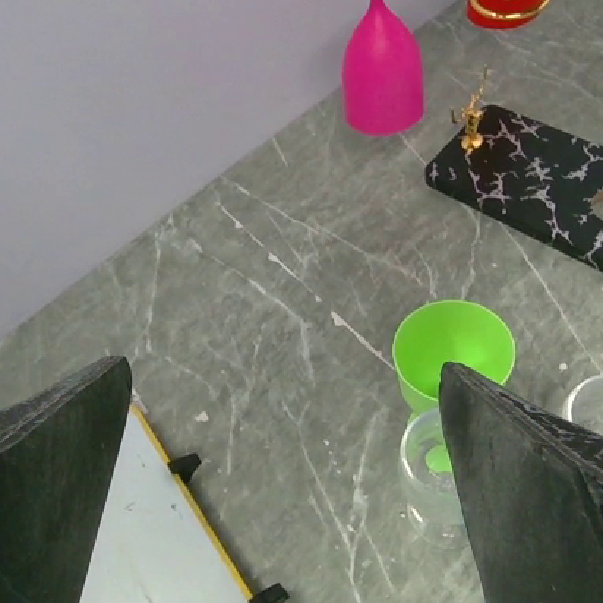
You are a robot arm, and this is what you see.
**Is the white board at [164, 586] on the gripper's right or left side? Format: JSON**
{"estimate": "left"}

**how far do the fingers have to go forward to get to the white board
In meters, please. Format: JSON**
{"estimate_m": 0.040}

